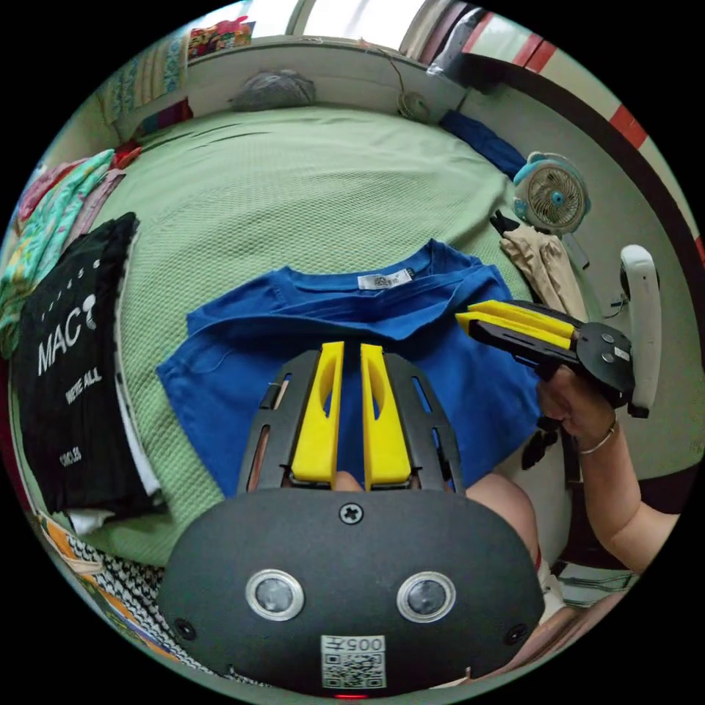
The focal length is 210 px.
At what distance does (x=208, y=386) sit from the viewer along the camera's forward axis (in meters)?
0.176

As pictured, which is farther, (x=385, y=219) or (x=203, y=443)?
(x=385, y=219)

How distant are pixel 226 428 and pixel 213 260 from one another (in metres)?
0.210

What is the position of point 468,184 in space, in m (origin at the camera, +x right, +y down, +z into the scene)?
(0.345, -0.531, 0.446)

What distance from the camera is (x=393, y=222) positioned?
31.3 cm

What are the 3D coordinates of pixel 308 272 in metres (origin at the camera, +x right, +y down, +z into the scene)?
(-0.060, -0.108, 0.247)

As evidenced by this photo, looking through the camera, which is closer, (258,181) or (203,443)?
(203,443)

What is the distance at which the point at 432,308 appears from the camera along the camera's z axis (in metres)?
0.253

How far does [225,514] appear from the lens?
0.138ft

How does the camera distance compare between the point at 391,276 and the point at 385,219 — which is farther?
the point at 385,219

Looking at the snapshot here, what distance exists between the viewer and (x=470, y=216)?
35.6 cm

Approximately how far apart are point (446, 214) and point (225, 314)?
45.8 cm

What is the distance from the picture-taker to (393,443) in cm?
7.4

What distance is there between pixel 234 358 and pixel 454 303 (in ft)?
0.904

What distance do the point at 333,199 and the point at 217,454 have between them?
0.404m

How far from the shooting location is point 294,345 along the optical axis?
205 mm

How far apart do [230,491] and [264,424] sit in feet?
0.569

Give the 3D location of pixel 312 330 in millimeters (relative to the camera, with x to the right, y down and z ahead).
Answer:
(-44, -27, 206)

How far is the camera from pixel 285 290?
0.733 feet

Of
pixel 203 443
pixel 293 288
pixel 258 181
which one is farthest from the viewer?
pixel 258 181

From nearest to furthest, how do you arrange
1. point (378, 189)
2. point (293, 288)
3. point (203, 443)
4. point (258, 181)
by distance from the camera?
1. point (203, 443)
2. point (293, 288)
3. point (258, 181)
4. point (378, 189)

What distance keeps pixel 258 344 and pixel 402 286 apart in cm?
18.1

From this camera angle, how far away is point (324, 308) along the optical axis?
0.732 ft
